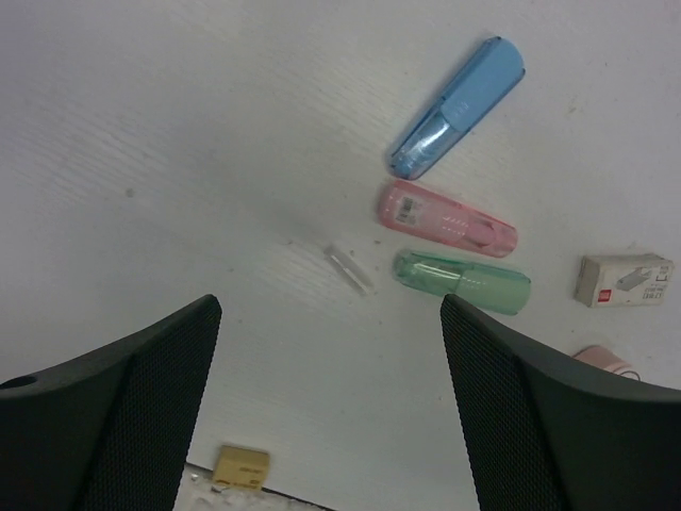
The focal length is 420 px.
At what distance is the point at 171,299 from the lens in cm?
23.7

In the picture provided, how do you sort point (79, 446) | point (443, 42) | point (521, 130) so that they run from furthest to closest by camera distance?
point (521, 130) → point (443, 42) → point (79, 446)

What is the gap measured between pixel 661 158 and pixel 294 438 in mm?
297

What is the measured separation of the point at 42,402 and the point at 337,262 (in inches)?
7.33

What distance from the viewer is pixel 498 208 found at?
0.250 m

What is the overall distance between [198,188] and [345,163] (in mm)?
80

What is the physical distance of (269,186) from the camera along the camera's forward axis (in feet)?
0.743

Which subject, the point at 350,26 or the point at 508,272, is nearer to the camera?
the point at 350,26

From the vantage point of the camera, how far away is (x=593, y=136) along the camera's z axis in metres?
0.247

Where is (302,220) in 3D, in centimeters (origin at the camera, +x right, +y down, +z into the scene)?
(-2.5, -2.1, 23.5)

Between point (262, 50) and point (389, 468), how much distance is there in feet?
0.919

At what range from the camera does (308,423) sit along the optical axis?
10.80 inches

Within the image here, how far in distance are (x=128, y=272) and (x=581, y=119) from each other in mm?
275

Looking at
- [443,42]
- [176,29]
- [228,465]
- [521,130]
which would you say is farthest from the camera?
[228,465]

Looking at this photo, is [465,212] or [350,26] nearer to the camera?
[350,26]

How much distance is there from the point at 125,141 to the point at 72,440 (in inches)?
6.99

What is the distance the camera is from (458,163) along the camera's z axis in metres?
0.239

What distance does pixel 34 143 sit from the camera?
203 mm

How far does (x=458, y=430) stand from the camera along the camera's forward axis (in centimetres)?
29.5

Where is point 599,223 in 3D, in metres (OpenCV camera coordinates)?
(0.162, -0.023, 0.265)

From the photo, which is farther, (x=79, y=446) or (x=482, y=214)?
(x=482, y=214)

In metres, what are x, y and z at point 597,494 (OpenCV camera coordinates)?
(0.039, 0.037, 0.064)

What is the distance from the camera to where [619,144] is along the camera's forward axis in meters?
0.251
